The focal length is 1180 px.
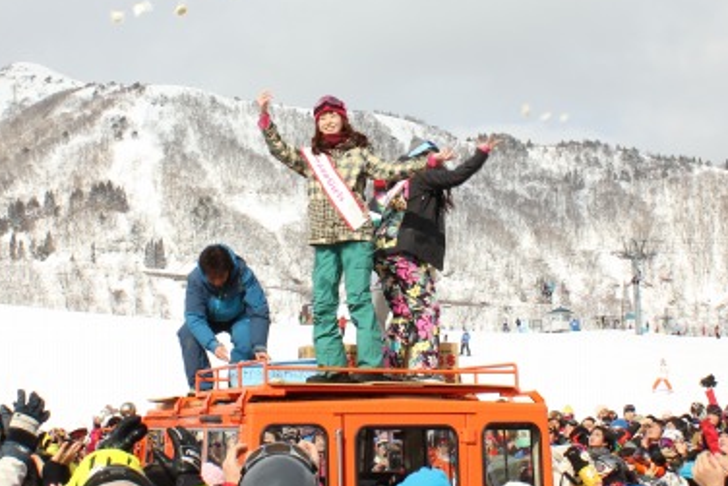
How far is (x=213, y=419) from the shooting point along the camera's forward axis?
7991 millimetres

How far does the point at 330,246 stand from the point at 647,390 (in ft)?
106

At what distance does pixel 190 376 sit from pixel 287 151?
6.98 feet

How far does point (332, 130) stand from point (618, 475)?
383 cm

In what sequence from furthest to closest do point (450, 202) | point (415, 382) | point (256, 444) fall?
point (450, 202)
point (415, 382)
point (256, 444)

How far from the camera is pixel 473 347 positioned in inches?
1969

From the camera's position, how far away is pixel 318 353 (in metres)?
9.87

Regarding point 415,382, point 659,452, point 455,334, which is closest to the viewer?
point 415,382

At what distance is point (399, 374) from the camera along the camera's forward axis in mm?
8856

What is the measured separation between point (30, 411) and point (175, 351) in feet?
124

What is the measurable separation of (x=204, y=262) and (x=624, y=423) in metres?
13.7

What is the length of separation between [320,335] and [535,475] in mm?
2459

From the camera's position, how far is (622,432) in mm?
17692

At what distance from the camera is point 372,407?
7.65 m

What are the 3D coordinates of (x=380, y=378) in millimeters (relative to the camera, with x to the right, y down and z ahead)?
(131, 1092, 9627)

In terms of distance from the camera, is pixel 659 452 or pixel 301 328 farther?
pixel 301 328

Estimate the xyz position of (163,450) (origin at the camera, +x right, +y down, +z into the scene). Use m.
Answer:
(-1.53, 1.57, 9.07)

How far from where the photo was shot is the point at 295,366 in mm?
8304

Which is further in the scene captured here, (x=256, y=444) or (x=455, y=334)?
(x=455, y=334)

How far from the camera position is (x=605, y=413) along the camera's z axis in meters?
23.3

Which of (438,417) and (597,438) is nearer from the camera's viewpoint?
(438,417)

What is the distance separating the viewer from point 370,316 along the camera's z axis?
9.97 metres

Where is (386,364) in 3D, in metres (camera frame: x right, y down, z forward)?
(0.18, 1.01, 9.90)
